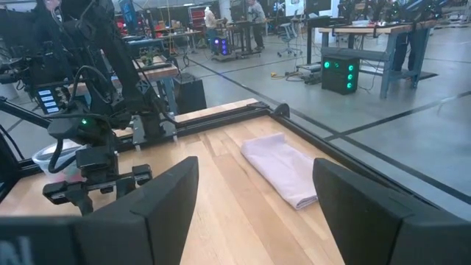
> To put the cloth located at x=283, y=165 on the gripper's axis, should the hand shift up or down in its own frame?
Down.
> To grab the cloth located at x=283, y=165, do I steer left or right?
Right.
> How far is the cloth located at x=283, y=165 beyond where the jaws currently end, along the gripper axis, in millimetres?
352 mm.
